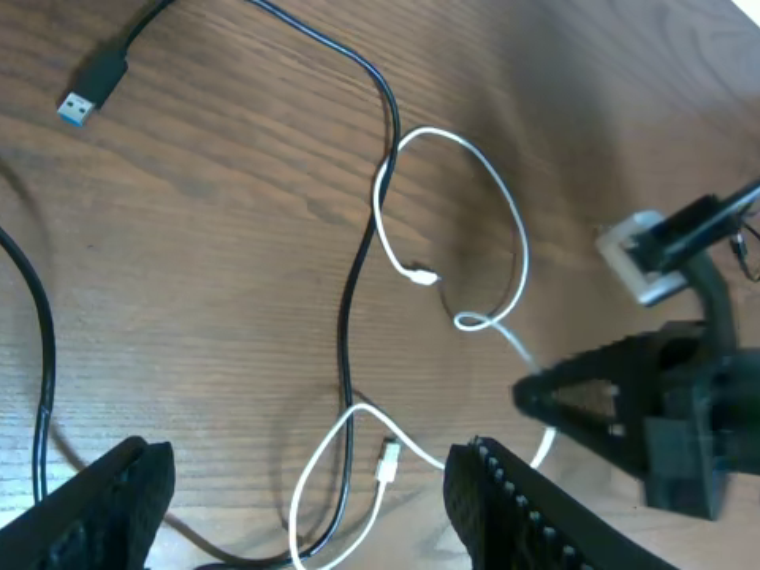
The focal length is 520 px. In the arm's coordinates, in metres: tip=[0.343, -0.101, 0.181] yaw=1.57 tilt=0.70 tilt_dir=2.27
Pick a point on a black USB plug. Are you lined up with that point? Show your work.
Black USB plug: pixel (102, 73)
Spot straight below the gripper: (99, 344)
Error right in the picture ≈ -0.001 m
Error up in the picture ≈ 0.132 m
Picture right, in the arm's axes = (cos(yaw), sin(yaw)) = (cos(1.57), sin(1.57)) = (0.001, 1.000)
Picture up, in the arm's axes = (-sin(yaw), cos(yaw)) = (-1.000, 0.001)
Move = error right × picture right + error up × picture up = -0.001 × (0.001, 1.000) + 0.132 × (-1.000, 0.001) = (-0.132, -0.001) m
Goal = tip + move = (0.343, -0.101) + (-0.132, -0.001) = (0.211, -0.102) m
Length of the move = √((-0.132)² + (-0.001)²) = 0.132 m
Lined up (within 0.02 m)? 0.132 ≥ 0.02, so no
